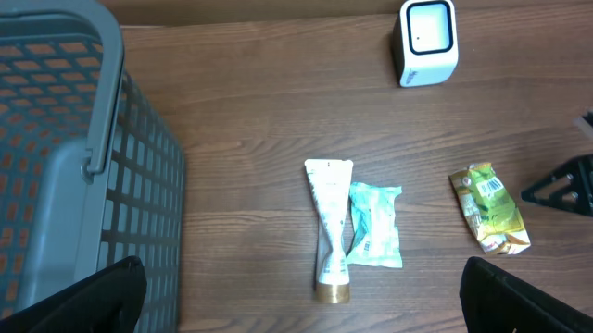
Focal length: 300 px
The camera's distance to pixel (344, 41) comes out to fifty-seven centimetres.
The distance separating pixel (457, 245) and pixel (507, 105) is roughly twenty-seven centimetres.
From where the picture was taken, pixel (407, 233) is about forty-seven centimetres away.
